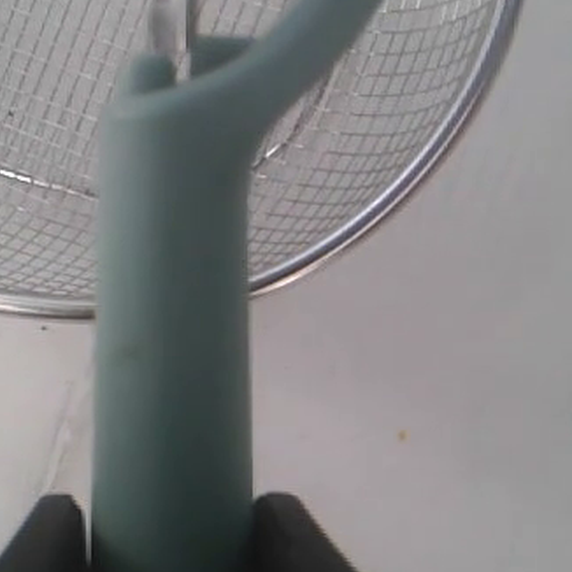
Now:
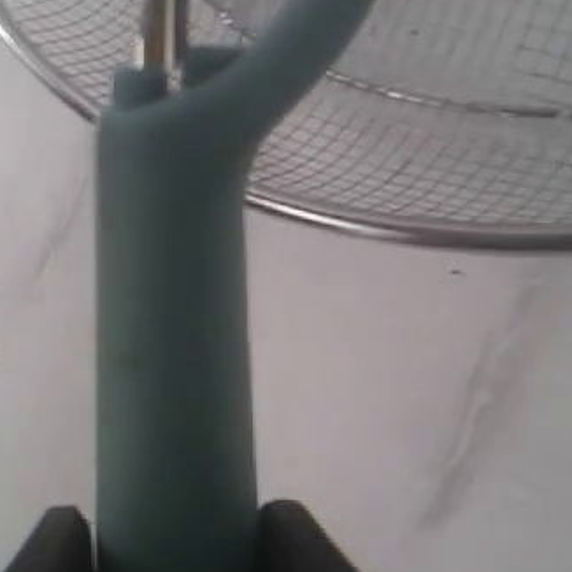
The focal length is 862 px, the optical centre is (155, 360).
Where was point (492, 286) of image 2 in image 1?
[73, 340]
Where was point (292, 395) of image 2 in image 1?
out of view
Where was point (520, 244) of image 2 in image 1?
[56, 310]
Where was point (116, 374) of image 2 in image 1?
moved
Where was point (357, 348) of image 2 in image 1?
out of view
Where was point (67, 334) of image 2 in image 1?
out of view
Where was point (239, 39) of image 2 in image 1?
out of view
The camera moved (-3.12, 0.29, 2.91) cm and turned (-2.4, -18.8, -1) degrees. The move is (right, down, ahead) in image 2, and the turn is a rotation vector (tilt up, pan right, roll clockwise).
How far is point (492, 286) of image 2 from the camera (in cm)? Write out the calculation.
Same point in image 1: (73, 340)
Lens distortion: small
Corrected for the turn = (73, 340) rotated by (2.4, 18.8, 1) degrees = (361, 304)
Disparity in x = 361 - 492 = -131 px
Pixels from centre = 361 - 155 = 206 px
Depth = (focal length * move right - pixels from centre * move ahead) / disparity = (862 * (-3.12) - 206 * 2.91) / (-131) = (-2689.44 - 599.46) / (-131) = -3288.9 / (-131) = 25.1 cm
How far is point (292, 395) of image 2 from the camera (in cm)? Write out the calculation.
Same point in image 1: out of view, so can't triangulate
Estimated depth ≈ 28.9 cm
